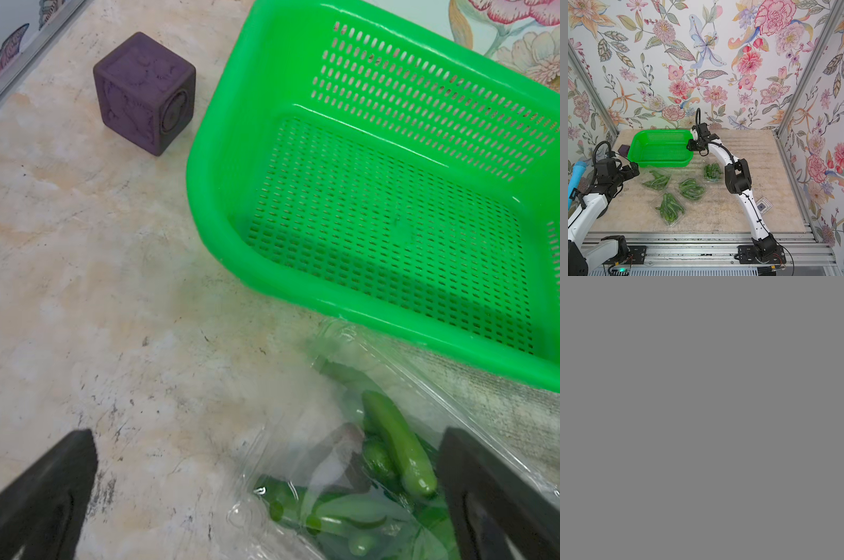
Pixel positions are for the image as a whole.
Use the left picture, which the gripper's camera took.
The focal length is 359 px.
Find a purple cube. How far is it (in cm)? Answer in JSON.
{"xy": [145, 93], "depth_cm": 26.7}
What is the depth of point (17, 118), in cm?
28.7
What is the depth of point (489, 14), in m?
0.387
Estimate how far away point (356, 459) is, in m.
0.248
